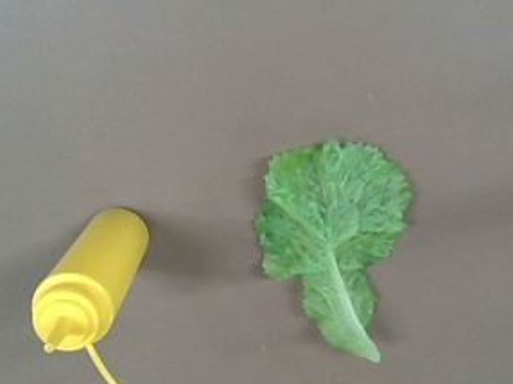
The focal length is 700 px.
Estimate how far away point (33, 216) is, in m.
0.529
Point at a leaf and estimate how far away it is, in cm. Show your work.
Pixel: (338, 200)
Endpoints: (312, 317), (346, 143)
Apparent size = √((346 − 312)² + (317 − 143)²) = 177 px
Real size ≈ 13.7 cm
Depth = focal length × real size ÷ apparent size = 700 × 13.7 ÷ 177 = 54.2 cm
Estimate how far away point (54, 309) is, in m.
0.377
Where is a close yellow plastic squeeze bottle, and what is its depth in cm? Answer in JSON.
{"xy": [78, 298], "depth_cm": 38.0}
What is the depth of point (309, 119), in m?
0.511
